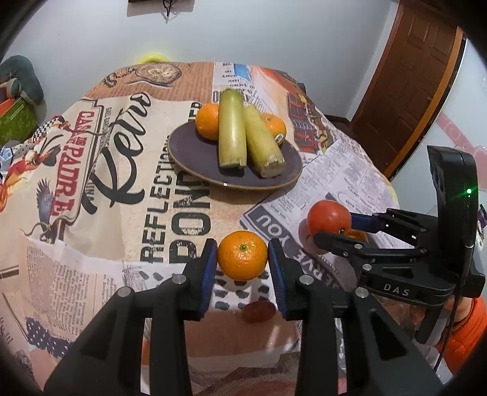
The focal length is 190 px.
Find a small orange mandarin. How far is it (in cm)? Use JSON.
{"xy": [243, 255], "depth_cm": 10.7}
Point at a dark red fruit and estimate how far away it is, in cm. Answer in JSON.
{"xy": [259, 311], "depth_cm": 13.2}
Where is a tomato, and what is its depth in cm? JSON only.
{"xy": [329, 220], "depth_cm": 16.2}
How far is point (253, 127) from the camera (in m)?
0.233
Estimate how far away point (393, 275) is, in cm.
8.5
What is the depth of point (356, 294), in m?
0.062
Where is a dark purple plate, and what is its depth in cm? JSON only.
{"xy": [195, 155], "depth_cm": 23.8}
